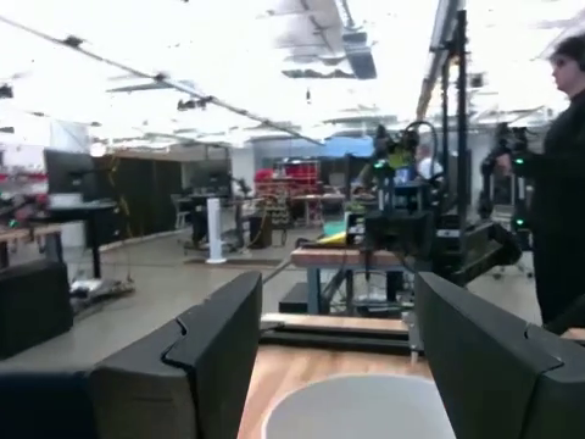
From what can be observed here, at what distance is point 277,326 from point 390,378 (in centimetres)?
56.5

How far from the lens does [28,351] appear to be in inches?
115.03

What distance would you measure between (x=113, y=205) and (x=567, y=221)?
3929 millimetres

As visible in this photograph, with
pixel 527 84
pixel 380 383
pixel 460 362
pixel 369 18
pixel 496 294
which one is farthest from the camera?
pixel 527 84

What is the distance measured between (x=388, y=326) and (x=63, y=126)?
16.786 feet

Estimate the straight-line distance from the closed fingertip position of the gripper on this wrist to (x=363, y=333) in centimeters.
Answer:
72.1

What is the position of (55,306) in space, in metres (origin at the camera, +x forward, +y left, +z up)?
(3.181, 1.874, -0.691)

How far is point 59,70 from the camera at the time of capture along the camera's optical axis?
15.597 ft

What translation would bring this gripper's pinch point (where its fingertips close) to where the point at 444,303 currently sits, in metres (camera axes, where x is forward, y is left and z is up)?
(-0.025, -0.018, 0.002)

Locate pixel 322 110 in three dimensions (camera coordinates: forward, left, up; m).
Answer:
(5.540, -0.424, 1.528)

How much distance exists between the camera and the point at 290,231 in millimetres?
6075

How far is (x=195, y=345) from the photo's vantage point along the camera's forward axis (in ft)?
0.218

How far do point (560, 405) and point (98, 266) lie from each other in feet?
16.206

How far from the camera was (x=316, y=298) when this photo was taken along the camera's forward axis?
1.969 metres

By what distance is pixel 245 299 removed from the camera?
0.286 feet

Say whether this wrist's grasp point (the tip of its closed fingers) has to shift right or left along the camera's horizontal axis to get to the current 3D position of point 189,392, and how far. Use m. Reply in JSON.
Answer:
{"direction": "left", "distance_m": 0.030}

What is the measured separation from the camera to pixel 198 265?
5.480m

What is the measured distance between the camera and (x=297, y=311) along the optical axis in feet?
7.261

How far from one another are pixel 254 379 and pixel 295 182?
205.80 inches

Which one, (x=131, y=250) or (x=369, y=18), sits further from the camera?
(x=131, y=250)

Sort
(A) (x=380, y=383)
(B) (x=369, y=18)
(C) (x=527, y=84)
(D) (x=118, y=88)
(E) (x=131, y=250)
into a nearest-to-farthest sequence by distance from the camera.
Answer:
(A) (x=380, y=383)
(B) (x=369, y=18)
(C) (x=527, y=84)
(D) (x=118, y=88)
(E) (x=131, y=250)

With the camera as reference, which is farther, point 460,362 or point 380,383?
point 380,383

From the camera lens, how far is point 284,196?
19.231 feet

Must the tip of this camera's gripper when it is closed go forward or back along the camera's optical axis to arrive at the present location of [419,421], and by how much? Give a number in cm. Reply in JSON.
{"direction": "forward", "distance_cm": 16.8}

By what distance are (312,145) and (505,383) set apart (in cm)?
579.1

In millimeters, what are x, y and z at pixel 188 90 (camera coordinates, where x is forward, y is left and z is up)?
(5281, 1370, 1697)

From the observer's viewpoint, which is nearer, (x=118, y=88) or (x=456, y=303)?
(x=456, y=303)
